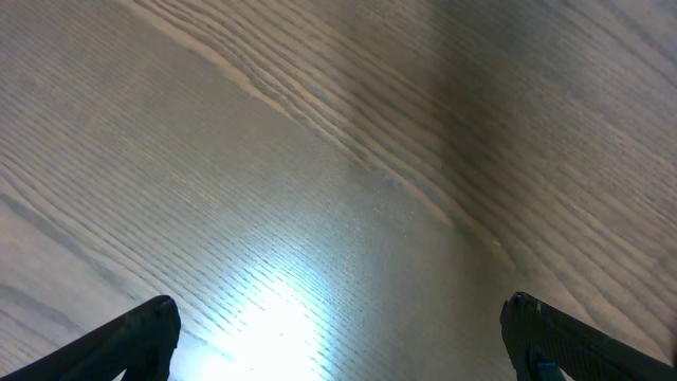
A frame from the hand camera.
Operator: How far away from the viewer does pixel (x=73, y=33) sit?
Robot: About 0.283 m
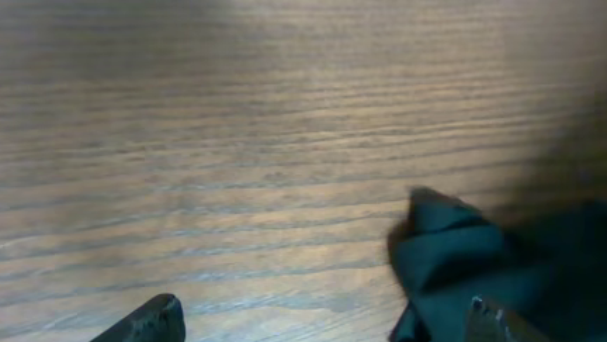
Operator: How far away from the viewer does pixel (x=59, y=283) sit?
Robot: About 0.212 m
